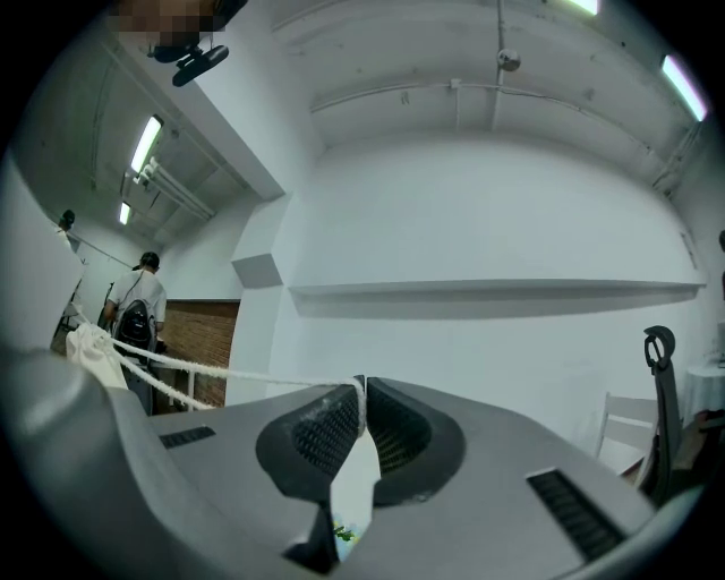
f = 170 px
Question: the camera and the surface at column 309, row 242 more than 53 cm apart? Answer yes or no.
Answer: yes

